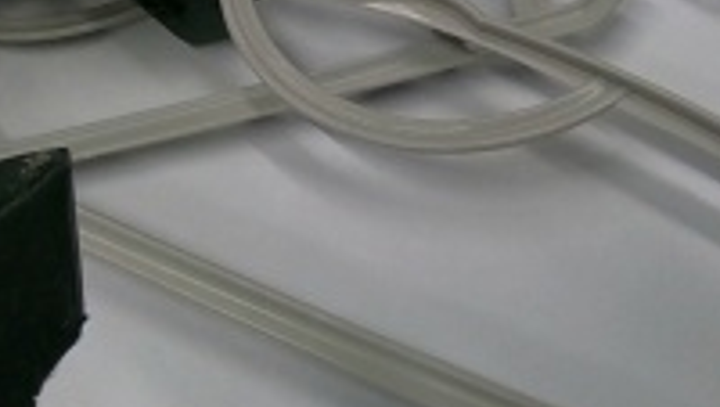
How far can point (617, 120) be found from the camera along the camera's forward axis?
0.222 m

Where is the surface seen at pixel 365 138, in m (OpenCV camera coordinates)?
(0.002, -0.018, 0.218)

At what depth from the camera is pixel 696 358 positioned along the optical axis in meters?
0.184

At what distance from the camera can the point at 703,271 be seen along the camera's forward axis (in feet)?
0.639

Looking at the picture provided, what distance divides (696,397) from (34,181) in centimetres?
15.4

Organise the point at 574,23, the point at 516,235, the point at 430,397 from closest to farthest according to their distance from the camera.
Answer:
the point at 430,397
the point at 516,235
the point at 574,23

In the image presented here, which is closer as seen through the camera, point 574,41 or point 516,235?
point 516,235

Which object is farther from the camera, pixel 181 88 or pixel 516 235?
pixel 181 88

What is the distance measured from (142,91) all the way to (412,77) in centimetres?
8.7

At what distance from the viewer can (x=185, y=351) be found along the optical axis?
0.653 feet

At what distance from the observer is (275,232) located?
0.215m

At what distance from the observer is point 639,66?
0.233m

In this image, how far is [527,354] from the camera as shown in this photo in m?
0.189

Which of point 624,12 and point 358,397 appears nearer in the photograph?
point 358,397

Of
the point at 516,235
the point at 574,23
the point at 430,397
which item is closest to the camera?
the point at 430,397

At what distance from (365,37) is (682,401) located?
0.461 ft

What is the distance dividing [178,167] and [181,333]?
0.170 feet

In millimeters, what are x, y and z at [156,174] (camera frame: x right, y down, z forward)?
(-59, -9, 230)

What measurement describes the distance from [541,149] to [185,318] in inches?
4.19

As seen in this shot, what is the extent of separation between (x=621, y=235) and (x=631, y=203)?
0.035 ft

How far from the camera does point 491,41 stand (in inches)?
8.93

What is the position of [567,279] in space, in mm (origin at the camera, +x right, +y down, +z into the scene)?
(52, 19, 198)

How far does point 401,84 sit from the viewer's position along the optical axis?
9.33 inches
